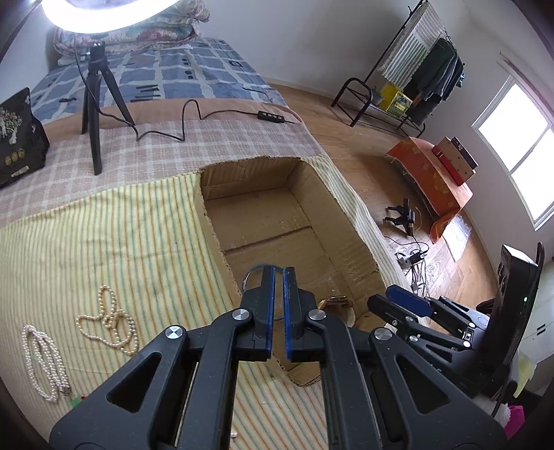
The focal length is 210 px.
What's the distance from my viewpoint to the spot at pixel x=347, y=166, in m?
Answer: That's 1.162 m.
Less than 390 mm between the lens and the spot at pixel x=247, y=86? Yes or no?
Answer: no
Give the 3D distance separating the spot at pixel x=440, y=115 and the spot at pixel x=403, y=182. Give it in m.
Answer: It comes to 1.684 m.
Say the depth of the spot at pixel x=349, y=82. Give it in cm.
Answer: 150.6 cm or so.
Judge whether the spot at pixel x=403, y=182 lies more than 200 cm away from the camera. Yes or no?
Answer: no
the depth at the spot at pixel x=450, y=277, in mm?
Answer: I'd estimate 1050 mm.
